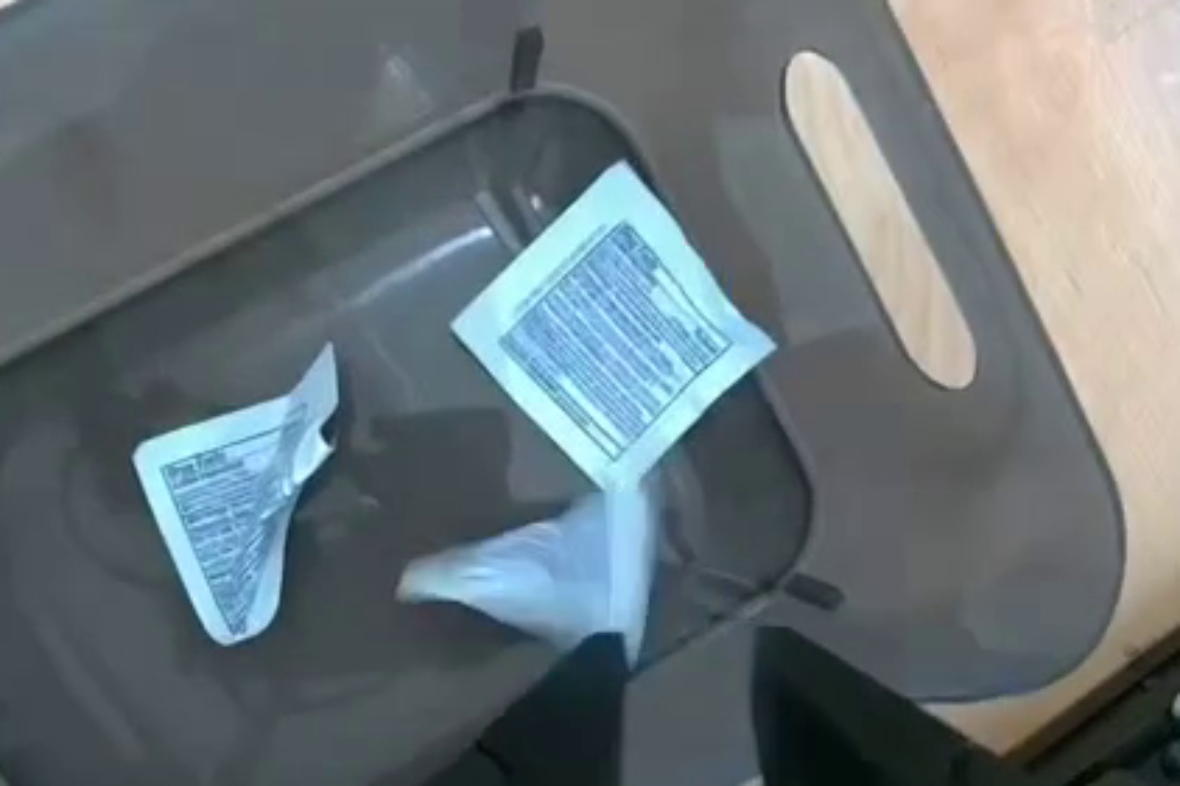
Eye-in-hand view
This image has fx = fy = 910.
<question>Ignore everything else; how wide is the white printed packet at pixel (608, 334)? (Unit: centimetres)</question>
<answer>5.0 cm</answer>
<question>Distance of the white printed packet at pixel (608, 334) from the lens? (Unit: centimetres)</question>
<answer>19.2 cm</answer>
